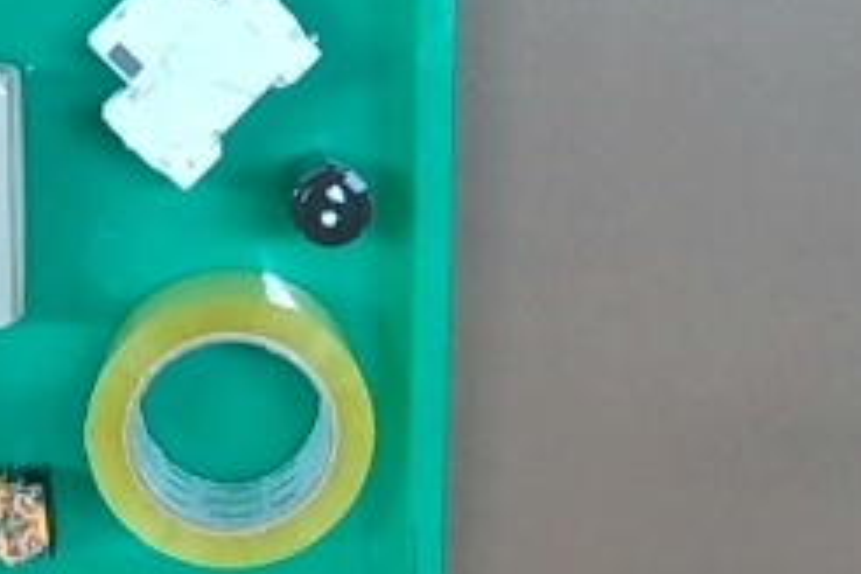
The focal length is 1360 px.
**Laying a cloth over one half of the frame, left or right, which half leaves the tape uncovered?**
right

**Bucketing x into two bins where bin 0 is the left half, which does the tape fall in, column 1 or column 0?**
column 0

